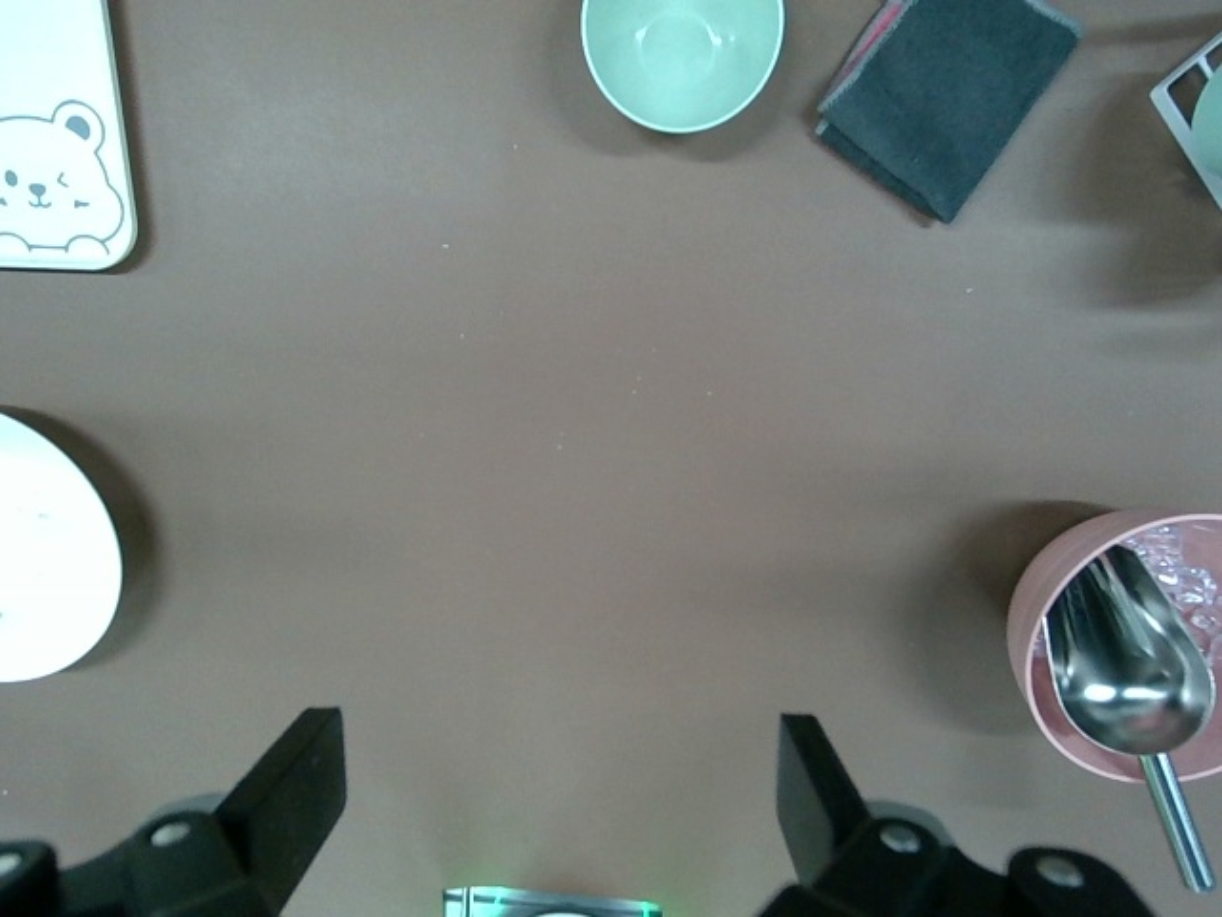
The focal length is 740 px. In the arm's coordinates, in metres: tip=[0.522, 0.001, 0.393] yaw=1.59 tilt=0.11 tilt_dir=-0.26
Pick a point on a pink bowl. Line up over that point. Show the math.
Pink bowl: at (1045, 581)
Going straight down, the gripper lands at: (611, 425)
Offset right in the image: about 0.290 m
Offset up in the image: about -0.097 m
Image right, in the arm's axes = (cos(yaw), sin(yaw)) = (cos(1.59), sin(1.59)) = (-0.019, 1.000)
Image up, in the arm's axes = (-sin(yaw), cos(yaw)) = (-1.000, -0.019)
Move = offset right * image right + offset up * image up = 0.290 * (-0.019, 1.000) + (-0.097) * (-1.000, -0.019) = (0.091, 0.292) m
Target = tip + move = (0.522, 0.001) + (0.091, 0.292) = (0.613, 0.293) m
Distance to move = sqrt(0.091^2 + 0.292^2) = 0.306 m
Lined up already (within 0.02 m)? 0.306 >= 0.02, so no
